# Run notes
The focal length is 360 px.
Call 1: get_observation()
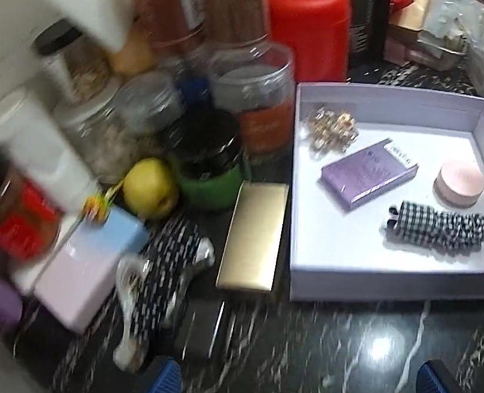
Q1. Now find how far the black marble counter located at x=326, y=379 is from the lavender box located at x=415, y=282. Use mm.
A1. 103 millimeters

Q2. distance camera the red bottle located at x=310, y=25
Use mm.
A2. 325 millimeters

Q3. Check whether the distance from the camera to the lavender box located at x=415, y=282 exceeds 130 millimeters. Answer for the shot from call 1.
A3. yep

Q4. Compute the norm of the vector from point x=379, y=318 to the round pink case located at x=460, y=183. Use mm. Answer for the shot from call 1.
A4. 161 millimeters

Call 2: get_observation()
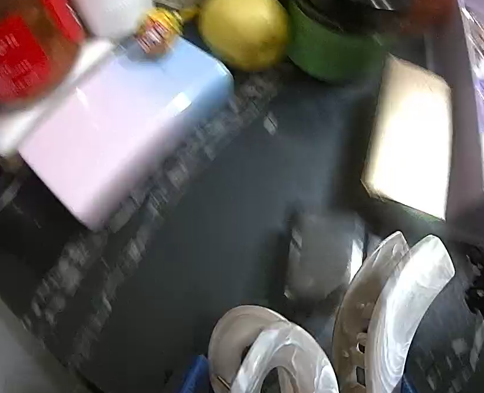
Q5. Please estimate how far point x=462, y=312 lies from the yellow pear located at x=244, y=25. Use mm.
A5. 218 millimeters

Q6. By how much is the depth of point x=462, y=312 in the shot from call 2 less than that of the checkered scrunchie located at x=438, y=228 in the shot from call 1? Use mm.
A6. 94 millimeters

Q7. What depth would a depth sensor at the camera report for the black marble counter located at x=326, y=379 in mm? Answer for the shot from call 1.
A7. 248 millimeters

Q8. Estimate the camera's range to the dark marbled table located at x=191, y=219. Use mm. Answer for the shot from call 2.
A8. 201 millimeters

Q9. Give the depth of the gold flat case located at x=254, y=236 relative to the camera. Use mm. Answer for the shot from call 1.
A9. 294 millimeters

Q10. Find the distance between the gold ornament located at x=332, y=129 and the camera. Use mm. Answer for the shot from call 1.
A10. 373 millimeters

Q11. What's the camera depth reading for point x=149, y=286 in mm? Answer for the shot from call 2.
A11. 188 millimeters

